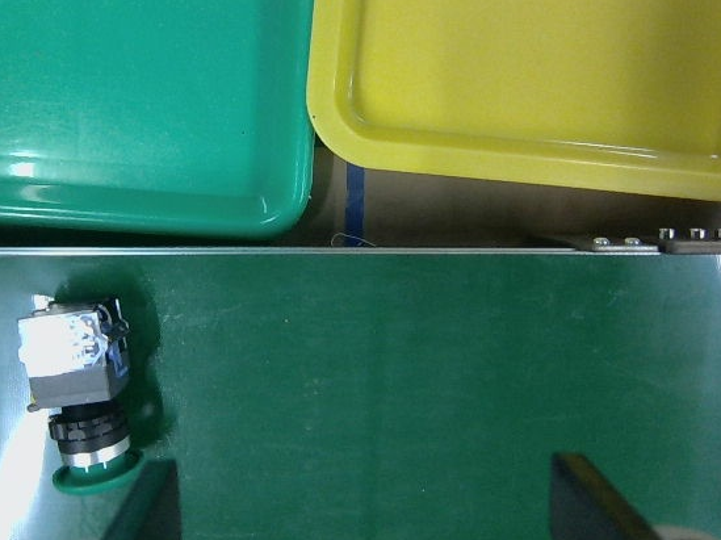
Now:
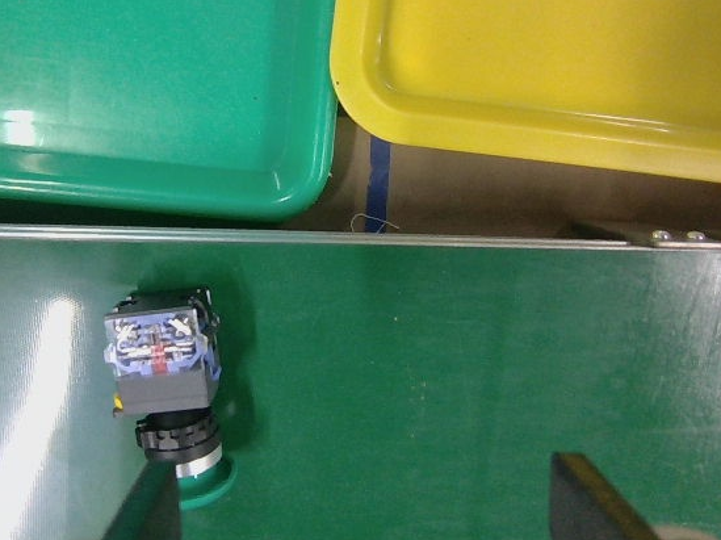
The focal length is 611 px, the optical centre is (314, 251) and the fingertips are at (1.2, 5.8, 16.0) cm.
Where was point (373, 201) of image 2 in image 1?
[351, 221]
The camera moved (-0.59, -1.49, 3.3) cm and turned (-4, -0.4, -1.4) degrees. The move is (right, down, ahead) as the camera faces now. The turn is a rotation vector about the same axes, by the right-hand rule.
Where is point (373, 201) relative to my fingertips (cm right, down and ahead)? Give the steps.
Same point in image 1: (351, 221)
Lens distortion: small
Without the rotation = (351, 221) rotated by (4, 0.4, 1.4) degrees = (357, 179)
Shift in y = 179 - 201 = -22 px
Pixels from centre = 179 - 251 = -72 px
Depth = (focal length * move down - pixels from centre * move ahead) / shift = (611 * (-1.49) - (-72) * 3.3) / (-22) = (-910.39 - (-237.6)) / (-22) = -672.79 / (-22) = 30.6 cm
Right of the camera = (x - centre x) * depth / focal length = (373 - 314) * 30.6 / 611 = 3.0 cm
Down from the camera = (y - centre y) * depth / focal length = (201 - 251) * 30.6 / 611 = -2.5 cm
Offset = (right, down, depth) - fingertips = (3.0, -2.5, 30.6) - (1.2, 5.8, 16.0) = (1.8, -8.3, 14.6) cm
If I closed now, would that point be between the fingertips? no
